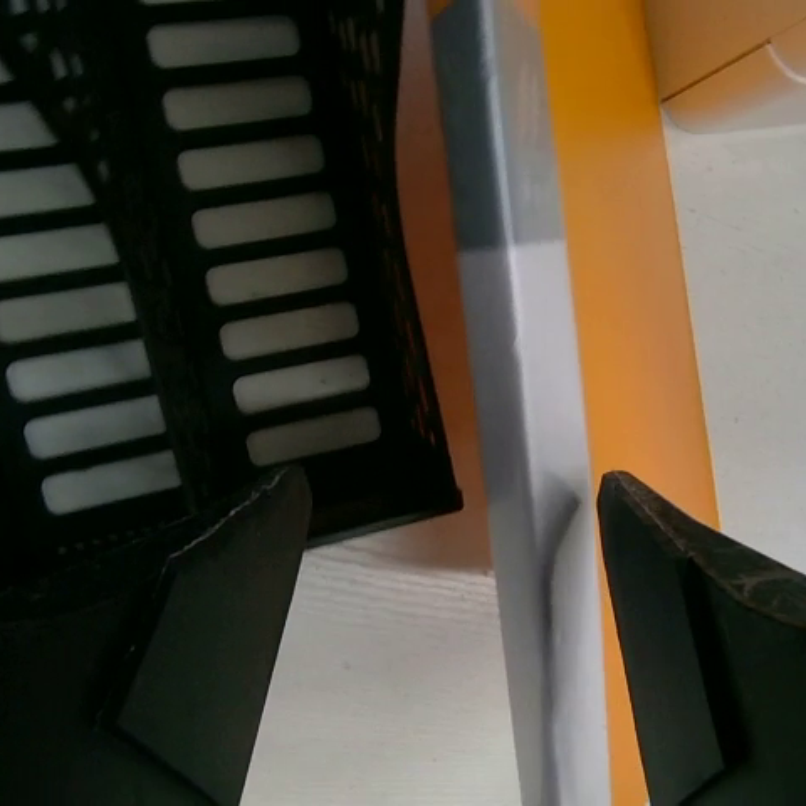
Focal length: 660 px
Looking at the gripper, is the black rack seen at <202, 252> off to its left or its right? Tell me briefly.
Left, that's it.
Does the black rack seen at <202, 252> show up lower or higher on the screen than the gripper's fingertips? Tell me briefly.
In the image, the black rack seen at <202, 252> appears higher than the gripper's fingertips.
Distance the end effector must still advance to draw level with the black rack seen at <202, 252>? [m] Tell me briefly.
Still 0.142 metres.
